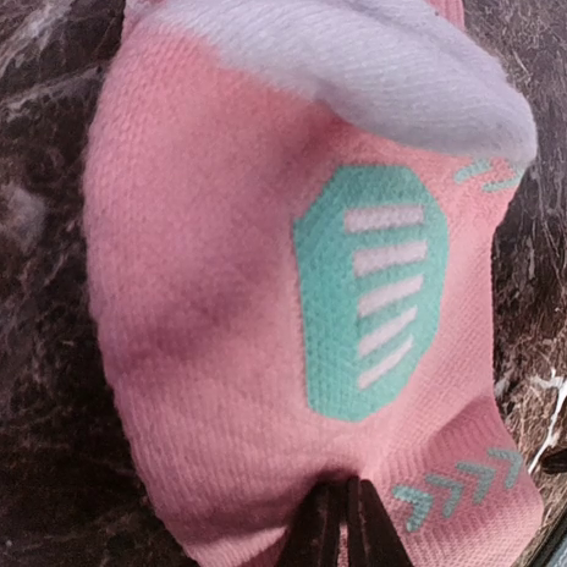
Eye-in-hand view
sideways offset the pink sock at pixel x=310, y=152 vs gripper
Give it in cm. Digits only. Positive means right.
-0.6
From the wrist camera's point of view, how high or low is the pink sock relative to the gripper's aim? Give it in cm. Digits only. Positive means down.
-7.9
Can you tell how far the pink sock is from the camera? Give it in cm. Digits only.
6.5
